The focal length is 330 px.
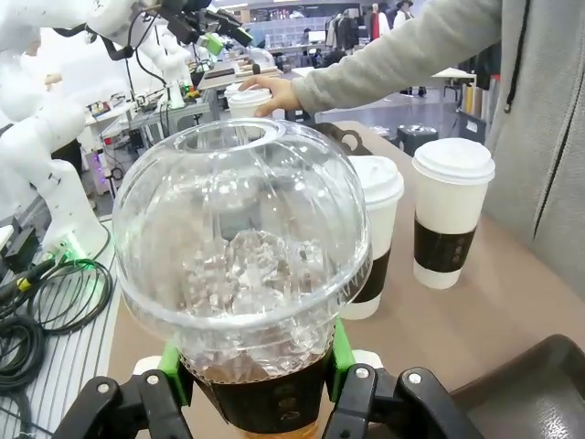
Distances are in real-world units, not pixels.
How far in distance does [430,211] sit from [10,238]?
120.0 centimetres

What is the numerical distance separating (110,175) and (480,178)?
9.123ft

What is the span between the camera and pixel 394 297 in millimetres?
377

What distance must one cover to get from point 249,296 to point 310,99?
577 mm

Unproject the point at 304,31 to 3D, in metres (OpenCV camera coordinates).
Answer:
(0.227, -3.711, 5.508)

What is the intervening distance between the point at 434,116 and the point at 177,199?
4.287 metres

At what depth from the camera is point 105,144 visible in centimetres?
241.5

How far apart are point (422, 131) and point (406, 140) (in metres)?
0.159

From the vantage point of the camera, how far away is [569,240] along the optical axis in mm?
348

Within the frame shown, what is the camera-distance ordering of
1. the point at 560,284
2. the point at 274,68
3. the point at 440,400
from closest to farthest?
the point at 440,400, the point at 560,284, the point at 274,68

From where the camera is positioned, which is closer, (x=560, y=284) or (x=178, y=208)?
(x=178, y=208)

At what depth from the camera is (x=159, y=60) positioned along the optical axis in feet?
6.791

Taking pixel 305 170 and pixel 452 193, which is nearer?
pixel 305 170

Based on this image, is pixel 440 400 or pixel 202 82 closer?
pixel 440 400

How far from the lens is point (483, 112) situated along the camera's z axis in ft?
9.004

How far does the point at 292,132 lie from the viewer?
10.3cm

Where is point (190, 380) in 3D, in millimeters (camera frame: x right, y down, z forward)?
(-39, 58, 113)

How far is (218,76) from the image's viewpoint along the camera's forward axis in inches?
96.31

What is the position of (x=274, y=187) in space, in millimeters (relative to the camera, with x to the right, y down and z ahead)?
(-5, -11, 87)

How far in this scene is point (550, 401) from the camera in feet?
0.720

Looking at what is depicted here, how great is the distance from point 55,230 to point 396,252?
0.782m

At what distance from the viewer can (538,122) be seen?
1.149ft

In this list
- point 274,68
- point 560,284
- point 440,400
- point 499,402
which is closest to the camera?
point 440,400
